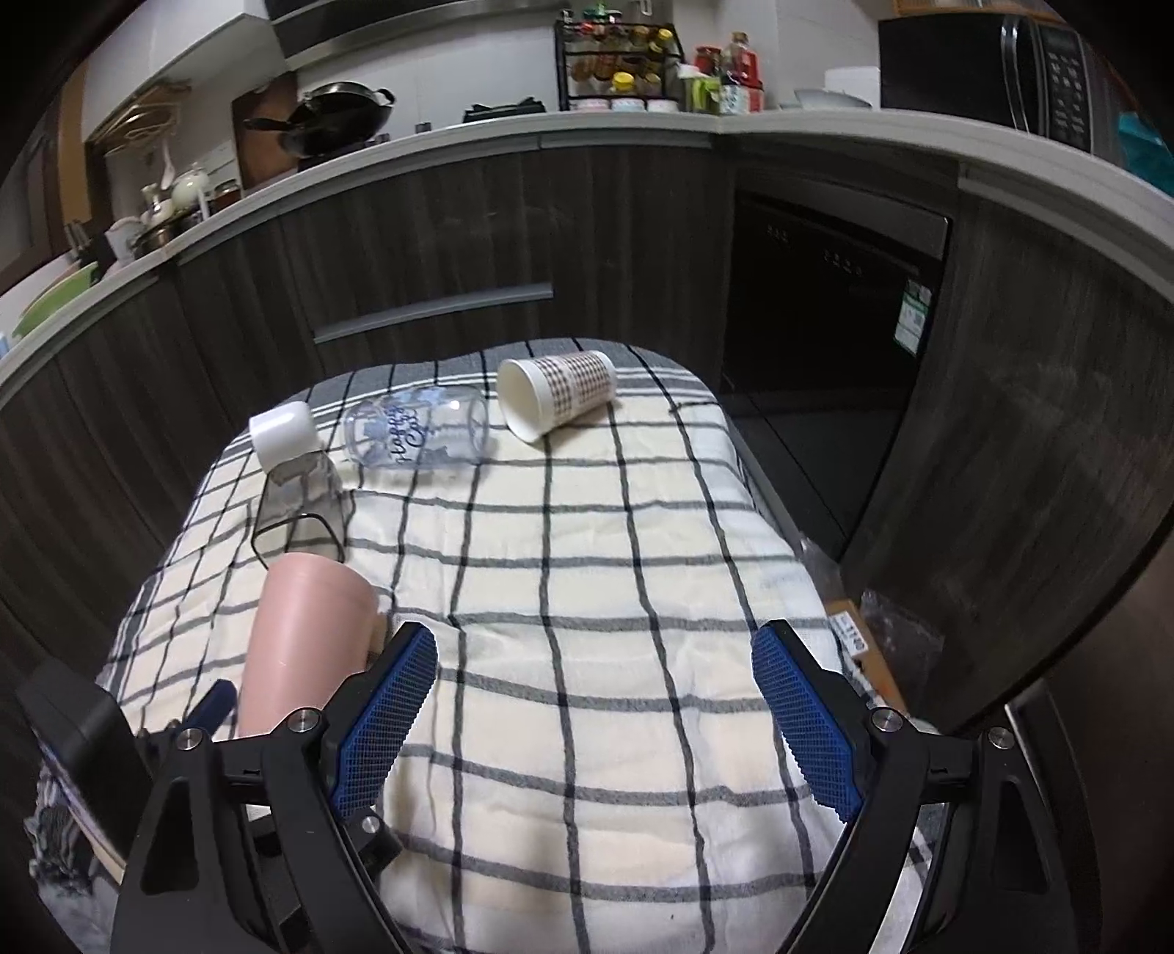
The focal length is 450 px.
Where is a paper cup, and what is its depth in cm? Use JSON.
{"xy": [540, 392], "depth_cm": 35.4}
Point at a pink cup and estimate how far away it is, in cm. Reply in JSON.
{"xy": [315, 614], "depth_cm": 20.0}
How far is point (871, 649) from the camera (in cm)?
46.6
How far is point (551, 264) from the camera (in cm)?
88.8
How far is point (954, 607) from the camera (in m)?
0.398
